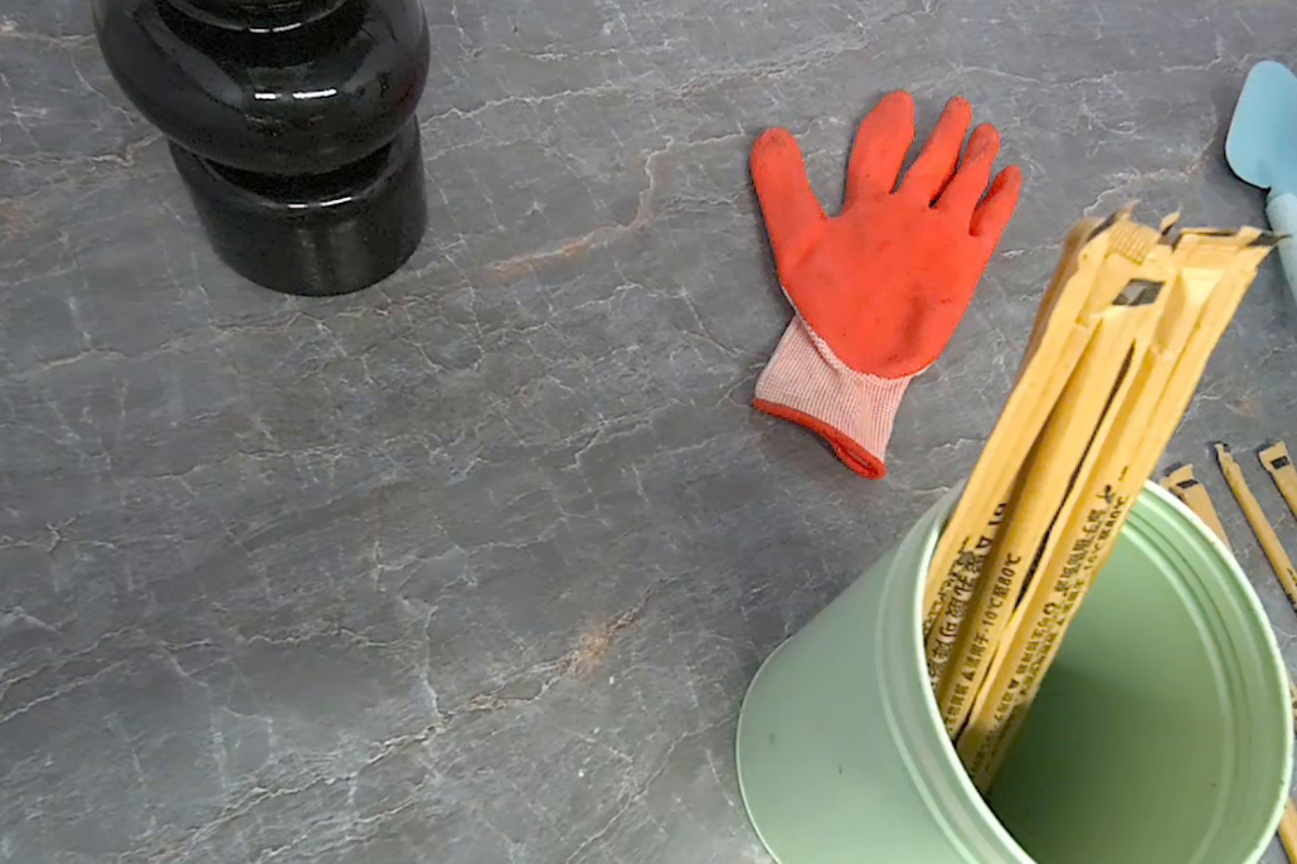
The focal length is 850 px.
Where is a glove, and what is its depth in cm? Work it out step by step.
Pixel: (882, 267)
Endpoints: (763, 213), (964, 312)
Apparent size = √((964 − 763)² + (312 − 213)²) = 224 px
Actual size ≈ 11.0 cm
Depth = focal length × actual size / apparent size = 850 × 11.0 / 224 = 41.7 cm
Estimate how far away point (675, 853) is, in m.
0.313
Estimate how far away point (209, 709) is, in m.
0.293
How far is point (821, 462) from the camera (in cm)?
38.9
